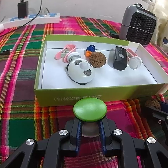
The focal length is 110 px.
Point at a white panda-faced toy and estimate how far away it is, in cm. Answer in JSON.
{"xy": [80, 70], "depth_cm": 16.5}
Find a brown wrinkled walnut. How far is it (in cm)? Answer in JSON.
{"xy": [97, 59], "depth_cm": 19.3}
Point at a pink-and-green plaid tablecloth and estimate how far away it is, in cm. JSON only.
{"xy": [1, 104], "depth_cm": 11.7}
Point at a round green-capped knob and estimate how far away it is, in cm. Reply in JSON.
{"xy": [90, 109], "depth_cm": 10.3}
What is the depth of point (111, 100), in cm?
15.6
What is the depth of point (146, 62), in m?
0.249
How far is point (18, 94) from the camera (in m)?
0.135
